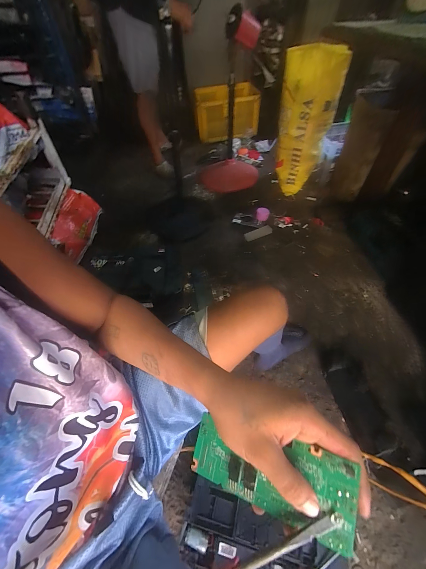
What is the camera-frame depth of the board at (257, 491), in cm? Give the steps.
Edges: (199, 429), (357, 514)
Real span across the line of sight ≈ 15.8 cm
Apparent span = √((357 − 199)² + (514 − 429)²) = 179 px
Focal length ≈ 230 px
Depth = focal length × real span ÷ apparent span = 230 × 15.8 ÷ 179 = 20.3 cm
